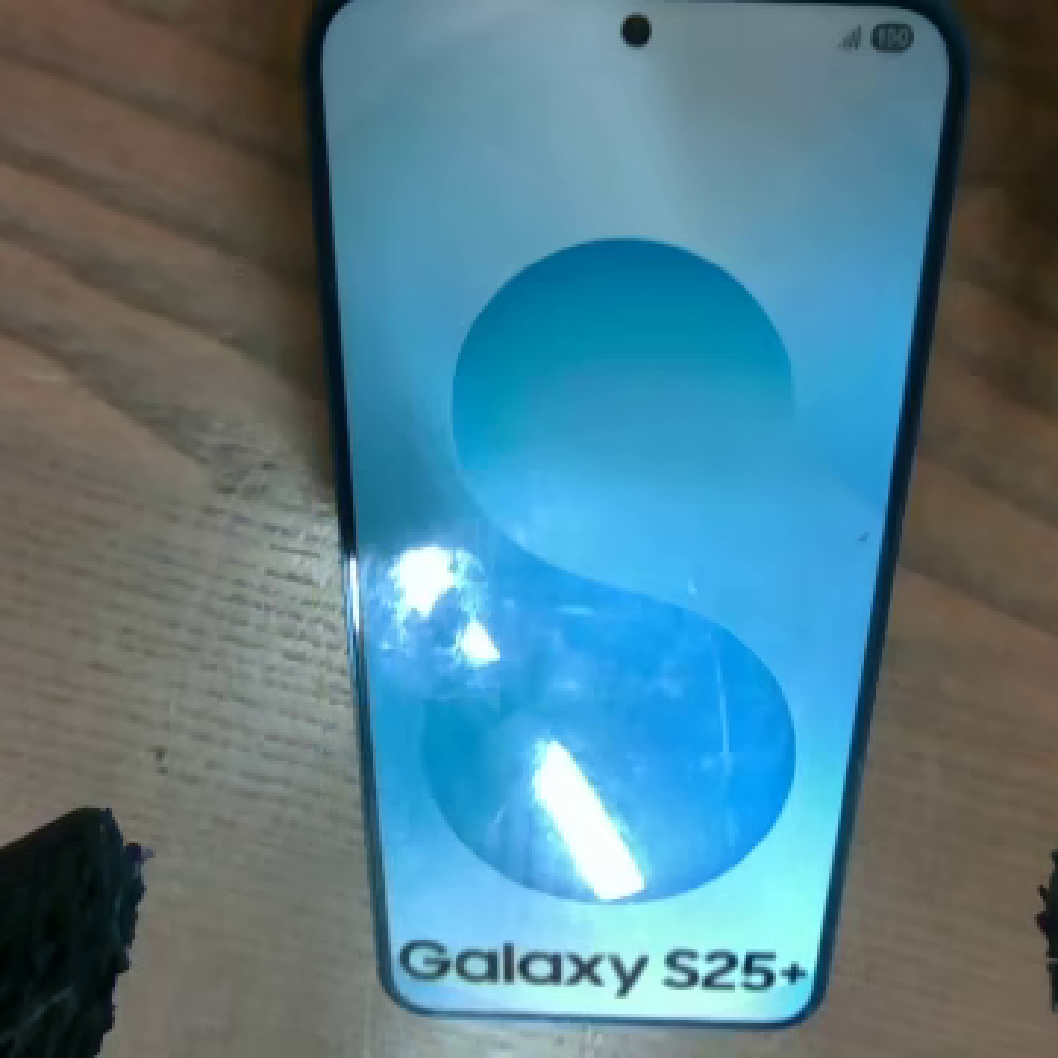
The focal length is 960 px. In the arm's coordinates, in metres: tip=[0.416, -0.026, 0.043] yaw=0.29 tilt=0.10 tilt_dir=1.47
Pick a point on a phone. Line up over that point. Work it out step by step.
Phone: at (636, 180)
Going straight down, the gripper lands at: (583, 660)
Gap right in the image ~ 0.005 m
Gap up in the image ~ 0.063 m
Image right, in the arm's axes = (cos(yaw), sin(yaw)) = (cos(0.29), sin(0.29)) = (0.958, 0.286)
Image up, in the arm's axes = (-sin(yaw), cos(yaw)) = (-0.286, 0.958)
Move = gap right * image right + gap up * image up = 0.005 * (0.958, 0.286) + 0.063 * (-0.286, 0.958) = (-0.013, 0.062) m
Target = tip + move = (0.416, -0.026) + (-0.013, 0.062) = (0.403, 0.036) m
Distance to move = sqrt((-0.013)**2 + 0.062**2) = 0.063 m
Lined up to begin with (within 0.02 m)? 0.063 >= 0.02, so no
